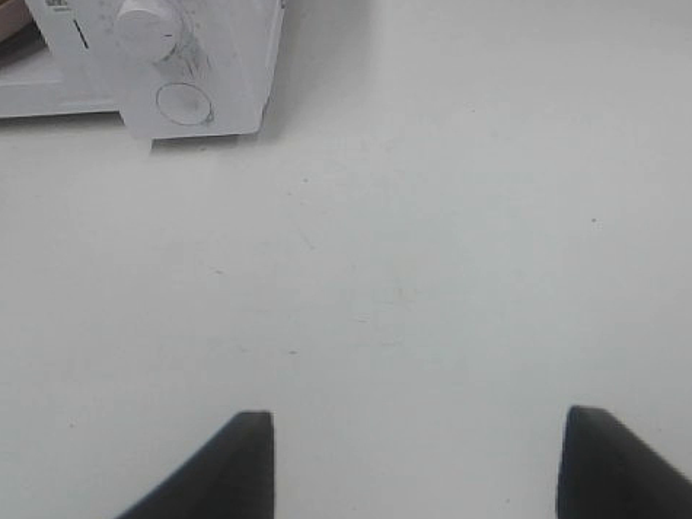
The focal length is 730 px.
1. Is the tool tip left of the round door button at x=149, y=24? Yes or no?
no
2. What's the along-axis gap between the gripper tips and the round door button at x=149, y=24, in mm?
360 mm
